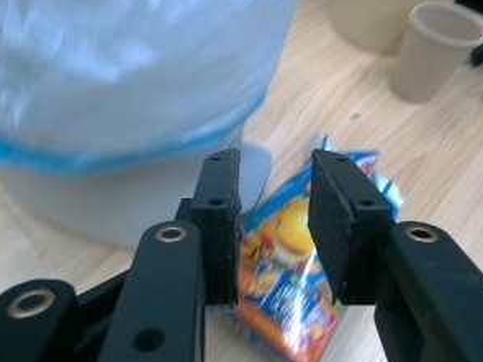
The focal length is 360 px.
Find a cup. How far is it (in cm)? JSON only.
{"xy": [437, 41], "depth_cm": 33.3}
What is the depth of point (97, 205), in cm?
23.3
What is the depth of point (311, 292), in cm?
21.1
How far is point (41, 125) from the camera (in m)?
0.11
